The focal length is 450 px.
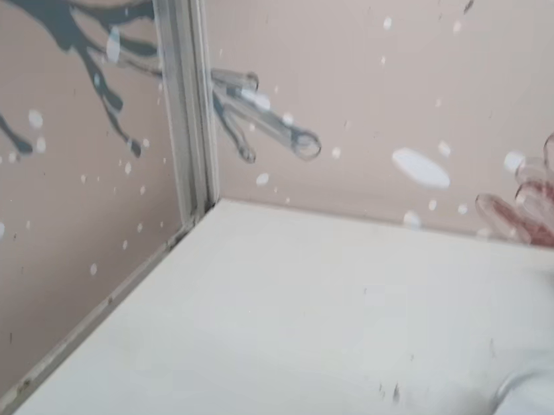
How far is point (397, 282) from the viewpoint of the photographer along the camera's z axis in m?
0.405

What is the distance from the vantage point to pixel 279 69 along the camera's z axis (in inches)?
20.15

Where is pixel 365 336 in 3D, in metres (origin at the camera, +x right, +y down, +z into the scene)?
(0.068, 0.093, 0.349)

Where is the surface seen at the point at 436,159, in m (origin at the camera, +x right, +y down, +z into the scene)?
(0.171, -0.049, 0.494)

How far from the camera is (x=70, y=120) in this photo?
1.297ft

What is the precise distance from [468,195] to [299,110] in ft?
0.675

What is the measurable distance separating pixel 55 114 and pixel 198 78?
0.631ft

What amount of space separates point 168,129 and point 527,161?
39.5 cm

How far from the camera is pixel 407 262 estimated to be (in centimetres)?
43.2

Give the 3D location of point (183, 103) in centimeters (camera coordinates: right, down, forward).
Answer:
(-11.4, -11.7, 53.3)

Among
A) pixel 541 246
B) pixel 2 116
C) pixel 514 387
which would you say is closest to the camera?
pixel 514 387

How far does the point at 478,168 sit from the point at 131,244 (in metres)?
0.384

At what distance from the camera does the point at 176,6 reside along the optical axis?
1.590ft

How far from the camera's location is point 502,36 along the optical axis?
0.433 metres

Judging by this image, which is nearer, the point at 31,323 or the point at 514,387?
the point at 514,387

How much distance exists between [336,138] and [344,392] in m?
0.291

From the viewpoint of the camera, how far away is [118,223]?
1.555 ft

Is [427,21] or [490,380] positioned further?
[427,21]

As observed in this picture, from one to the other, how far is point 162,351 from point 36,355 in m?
0.138

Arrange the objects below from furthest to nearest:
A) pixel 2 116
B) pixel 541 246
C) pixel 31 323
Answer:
pixel 541 246, pixel 31 323, pixel 2 116

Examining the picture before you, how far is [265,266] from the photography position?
0.430 meters

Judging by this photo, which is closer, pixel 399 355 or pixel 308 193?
pixel 399 355

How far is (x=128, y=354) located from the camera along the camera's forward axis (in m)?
0.335
